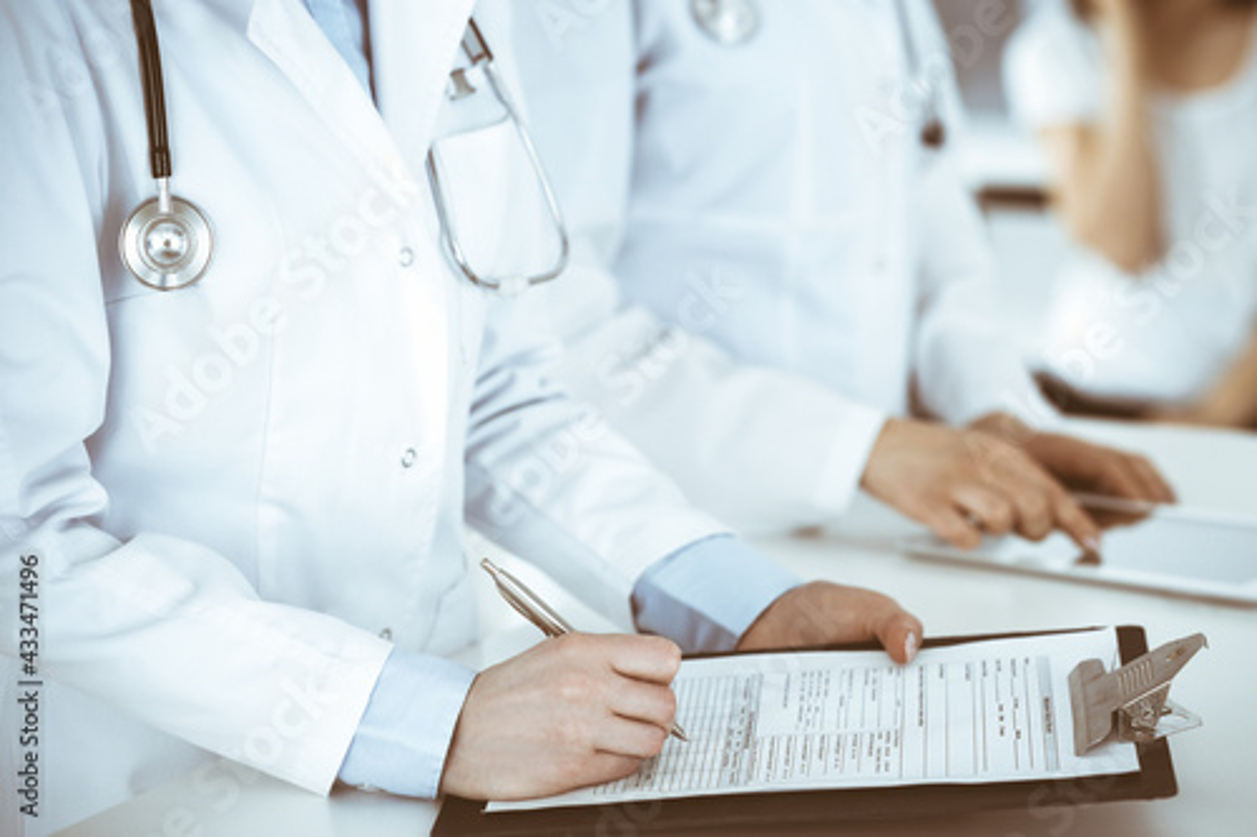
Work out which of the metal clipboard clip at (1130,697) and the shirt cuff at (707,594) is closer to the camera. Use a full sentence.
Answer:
Comparing how far the metal clipboard clip at (1130,697) and the shirt cuff at (707,594) are from the camera, the nearer is the metal clipboard clip.
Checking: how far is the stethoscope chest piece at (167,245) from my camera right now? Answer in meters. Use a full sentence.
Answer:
The stethoscope chest piece at (167,245) lies at roughly 0.862m from the camera.
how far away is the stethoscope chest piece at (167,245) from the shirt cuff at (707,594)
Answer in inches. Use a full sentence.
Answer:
The distance of the shirt cuff at (707,594) from the stethoscope chest piece at (167,245) is about 12.6in.
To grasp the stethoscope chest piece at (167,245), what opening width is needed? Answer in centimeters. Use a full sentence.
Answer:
From the image, the width of the stethoscope chest piece at (167,245) is estimated at 3.9cm.
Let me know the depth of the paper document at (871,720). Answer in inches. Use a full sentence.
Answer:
Measured from the camera, the paper document at (871,720) is 35.0in away.
